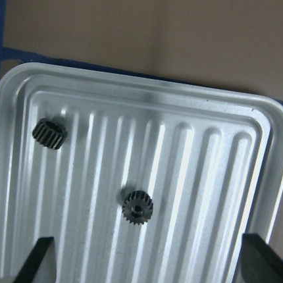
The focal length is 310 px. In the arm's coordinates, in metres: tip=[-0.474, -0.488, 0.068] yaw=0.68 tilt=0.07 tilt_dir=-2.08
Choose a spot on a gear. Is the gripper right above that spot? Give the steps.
Gear: pixel (138, 207)
Where the gripper would land: (146, 204)
Gap right in the picture ≈ -0.006 m
Gap up in the picture ≈ -0.004 m
Picture right, in the arm's axes = (cos(yaw), sin(yaw)) = (cos(0.68), sin(0.68)) = (0.778, 0.629)
Picture up, in the arm's axes = (-sin(yaw), cos(yaw)) = (-0.629, 0.778)
Move = gap right × picture right + gap up × picture up = -0.006 × (0.778, 0.629) + (-0.004) × (-0.629, 0.778) = (-0.002, -0.007) m
New position = tip + move = (-0.474, -0.488) + (-0.002, -0.007) = (-0.476, -0.495) m
Distance to move = √((-0.002)² + (-0.007)²) = 0.007 m
Lined up (within 0.02 m)? 0.007 < 0.02, so yes
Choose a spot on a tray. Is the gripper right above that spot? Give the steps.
Tray: pixel (278, 145)
Where the gripper would land: (146, 204)
Gap right in the picture ≈ 0.090 m
Gap up in the picture ≈ 0.039 m
Picture right, in the arm's axes = (cos(yaw), sin(yaw)) = (cos(0.68), sin(0.68)) = (0.778, 0.629)
Picture up, in the arm's axes = (-sin(yaw), cos(yaw)) = (-0.629, 0.778)
Move = gap right × picture right + gap up × picture up = 0.090 × (0.778, 0.629) + 0.039 × (-0.629, 0.778) = (0.045, 0.087) m
New position = tip + move = (-0.474, -0.488) + (0.045, 0.087) = (-0.429, -0.401) m
Distance to move = √(0.045² + 0.087²) = 0.098 m
Lined up (within 0.02 m)? 0.098 ≥ 0.02, so no
